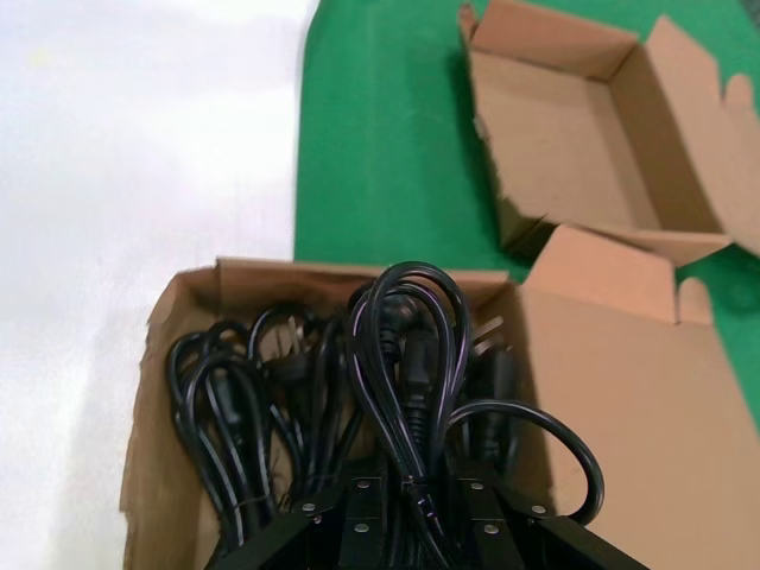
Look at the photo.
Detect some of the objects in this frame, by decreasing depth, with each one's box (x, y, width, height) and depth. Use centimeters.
brown cardboard box: [460, 0, 300, 265], 47.7 cm
brown cardboard box: [121, 227, 639, 343], 32.0 cm

